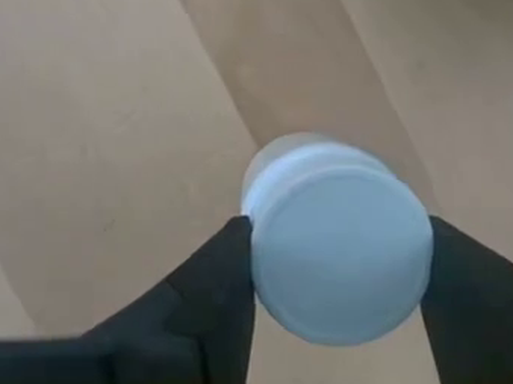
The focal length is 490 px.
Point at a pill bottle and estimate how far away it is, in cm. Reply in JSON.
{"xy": [336, 253], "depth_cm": 8.7}
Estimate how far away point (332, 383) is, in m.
0.163
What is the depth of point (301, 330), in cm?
8.9
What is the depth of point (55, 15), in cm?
15.2
